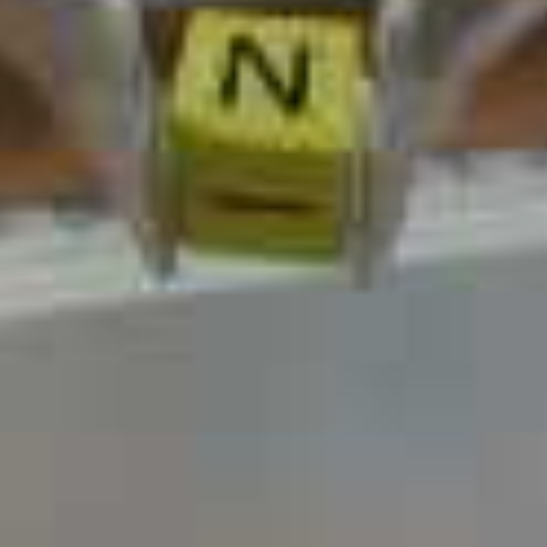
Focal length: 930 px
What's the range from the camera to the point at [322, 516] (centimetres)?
28.7 cm
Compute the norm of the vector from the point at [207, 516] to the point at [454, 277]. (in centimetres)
10.2 cm
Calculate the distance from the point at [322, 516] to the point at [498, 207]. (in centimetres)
10.9 cm
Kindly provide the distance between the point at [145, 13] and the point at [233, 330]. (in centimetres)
30.6 cm
